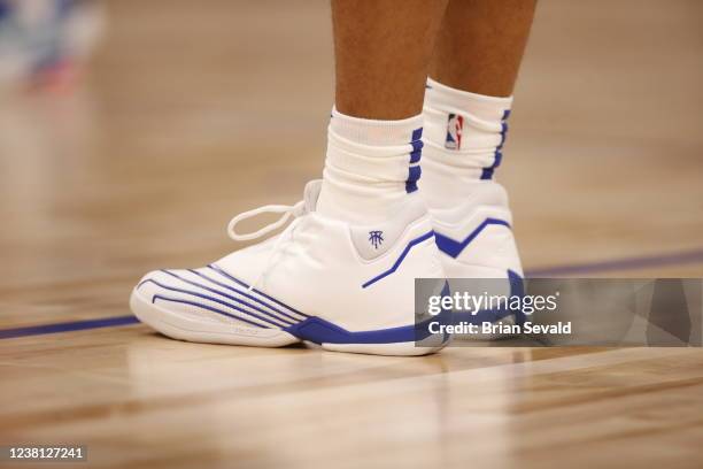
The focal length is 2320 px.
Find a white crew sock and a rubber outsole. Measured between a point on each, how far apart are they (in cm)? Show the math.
White crew sock: at (460, 141), depth ≈ 239.5 cm
Rubber outsole: at (249, 333), depth ≈ 231.9 cm
Difference across the image ≈ 28.9 cm
Depth difference = 239.5 - 231.9 = 7.6 cm
Straight-line distance = √(difference across the image² + depth difference²) = √(28.9² + 7.6²) = 29.9 cm
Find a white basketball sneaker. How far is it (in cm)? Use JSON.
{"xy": [303, 286], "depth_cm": 229.2}
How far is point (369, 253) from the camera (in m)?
2.272
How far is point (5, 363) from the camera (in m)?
2.225
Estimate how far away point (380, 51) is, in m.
2.217
